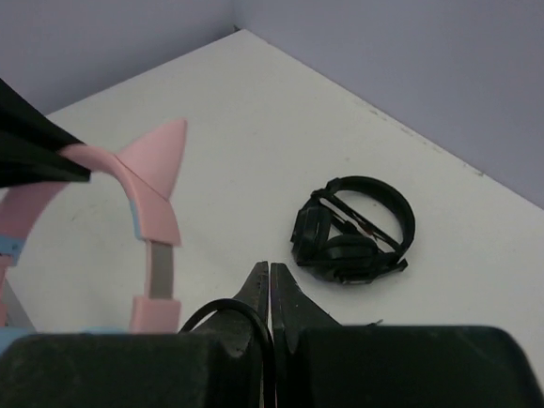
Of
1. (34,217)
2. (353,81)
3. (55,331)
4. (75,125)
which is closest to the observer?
(34,217)

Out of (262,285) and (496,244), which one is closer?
(262,285)

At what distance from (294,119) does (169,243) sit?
0.56 m

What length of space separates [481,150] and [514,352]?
2.333ft

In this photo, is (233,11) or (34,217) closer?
(34,217)

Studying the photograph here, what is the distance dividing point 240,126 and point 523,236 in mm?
519

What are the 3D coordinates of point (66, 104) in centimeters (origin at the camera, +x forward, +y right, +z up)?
(77.0, -43.1, 20.9)

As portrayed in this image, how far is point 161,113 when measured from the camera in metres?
0.73

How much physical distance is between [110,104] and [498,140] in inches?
28.27

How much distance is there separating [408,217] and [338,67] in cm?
38.7

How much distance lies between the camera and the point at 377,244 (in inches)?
21.15

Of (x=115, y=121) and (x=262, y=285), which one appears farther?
(x=115, y=121)

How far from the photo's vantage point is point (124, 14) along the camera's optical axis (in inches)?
29.41

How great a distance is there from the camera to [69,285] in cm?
50.4

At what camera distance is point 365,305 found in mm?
502

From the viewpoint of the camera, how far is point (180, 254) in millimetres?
539

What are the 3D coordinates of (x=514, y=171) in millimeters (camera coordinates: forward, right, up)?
(622, 412, 56)

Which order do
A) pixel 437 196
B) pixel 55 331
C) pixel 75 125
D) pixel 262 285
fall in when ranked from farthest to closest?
1. pixel 75 125
2. pixel 437 196
3. pixel 55 331
4. pixel 262 285

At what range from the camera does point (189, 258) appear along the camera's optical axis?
1.759ft

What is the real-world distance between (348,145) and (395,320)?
1.089 ft

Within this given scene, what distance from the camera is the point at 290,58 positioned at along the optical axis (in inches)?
33.77

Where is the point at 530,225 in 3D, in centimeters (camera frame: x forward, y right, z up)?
(59.2, 41.9, -3.5)

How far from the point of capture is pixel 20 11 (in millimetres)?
623
